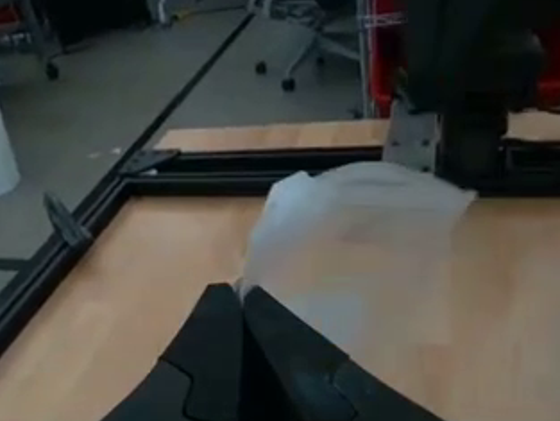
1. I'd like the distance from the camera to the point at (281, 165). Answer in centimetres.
The camera is 64.4 cm from the point at (281, 165).
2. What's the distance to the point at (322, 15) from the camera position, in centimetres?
About 297.9 cm.
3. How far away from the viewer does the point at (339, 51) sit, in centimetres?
Close to 303.9 cm.
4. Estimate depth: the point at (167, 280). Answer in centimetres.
51.6 cm.
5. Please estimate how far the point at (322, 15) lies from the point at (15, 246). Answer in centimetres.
It's about 187.5 cm.
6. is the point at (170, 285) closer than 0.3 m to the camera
No
